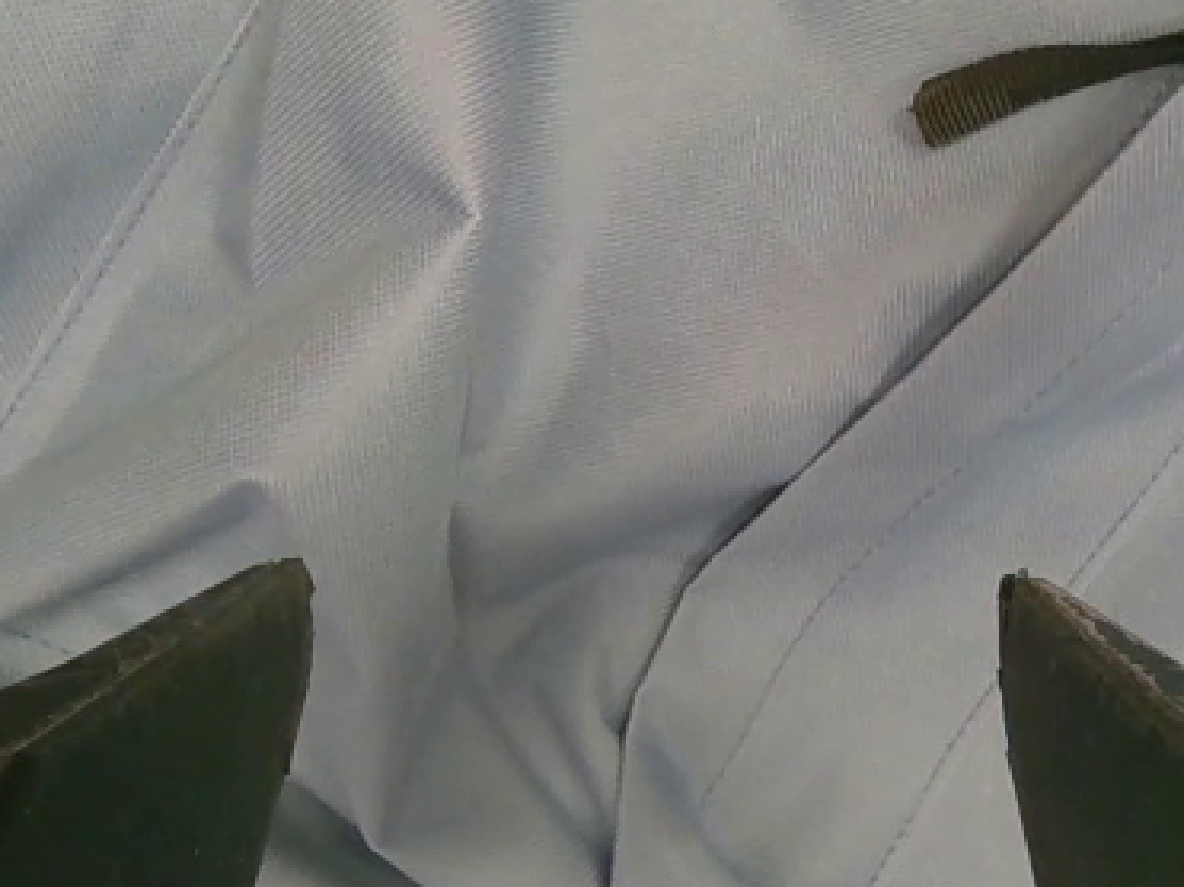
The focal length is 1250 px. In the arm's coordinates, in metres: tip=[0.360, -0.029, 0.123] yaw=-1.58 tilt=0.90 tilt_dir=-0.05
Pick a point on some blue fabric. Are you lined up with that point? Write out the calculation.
Blue fabric: at (311, 113)
Where the gripper would land if lowered straight down: (640, 562)
Error right in the image ~ -0.052 m
Error up in the image ~ 0.070 m
Image right, in the arm's axes = (cos(yaw), sin(yaw)) = (cos(-1.58), sin(-1.58)) = (-0.009, -1.000)
Image up, in the arm's axes = (-sin(yaw), cos(yaw)) = (1.000, -0.009)
Move = error right * image right + error up * image up = -0.052 * (-0.009, -1.000) + 0.070 * (1.000, -0.009) = (0.070, 0.051) m
New position = tip + move = (0.360, -0.029) + (0.070, 0.051) = (0.430, 0.022) m
Distance to move = sqrt(0.070**2 + 0.051**2) = 0.087 m
Lined up (within 0.02 m)? 0.087 >= 0.02, so no
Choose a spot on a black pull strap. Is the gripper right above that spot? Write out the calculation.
Black pull strap: at (959, 103)
Where the gripper would land if lowered straight down: (640, 562)
Error right in the image ~ 0.049 m
Error up in the image ~ 0.074 m
Image right, in the arm's axes = (cos(yaw), sin(yaw)) = (cos(-1.58), sin(-1.58)) = (-0.009, -1.000)
Image up, in the arm's axes = (-sin(yaw), cos(yaw)) = (1.000, -0.009)
Move = error right * image right + error up * image up = 0.049 * (-0.009, -1.000) + 0.074 * (1.000, -0.009) = (0.074, -0.050) m
New position = tip + move = (0.360, -0.029) + (0.074, -0.050) = (0.434, -0.079) m
Distance to move = sqrt(0.074**2 + (-0.050)**2) = 0.089 m
Lined up (within 0.02 m)? 0.089 >= 0.02, so no
